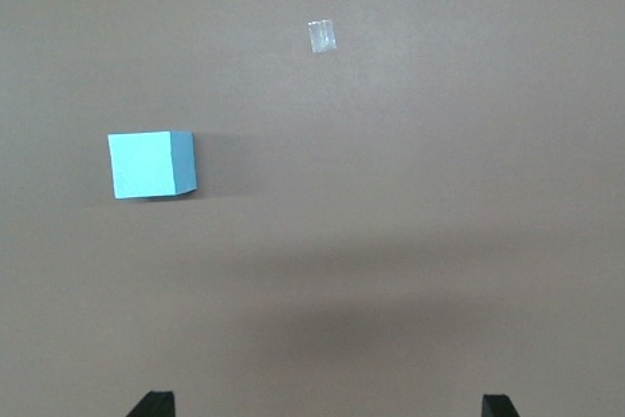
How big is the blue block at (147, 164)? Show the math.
True span ~ 7.7 cm
Endpoints: (112, 167), (193, 161)
Apparent span = sqrt((193 - 112)**2 + (167 - 161)**2) = 81 px
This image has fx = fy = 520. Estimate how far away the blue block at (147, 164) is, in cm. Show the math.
Distance from the camera = focal length * true span / apparent span = 520 * 7.7 / 81 = 49.4 cm
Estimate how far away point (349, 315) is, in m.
0.57
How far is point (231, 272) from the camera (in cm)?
56.3
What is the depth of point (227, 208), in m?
0.55
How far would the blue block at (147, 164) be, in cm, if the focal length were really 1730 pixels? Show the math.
Distance from the camera = focal length * true span / apparent span = 1730 * 7.7 / 81 = 164.5 cm
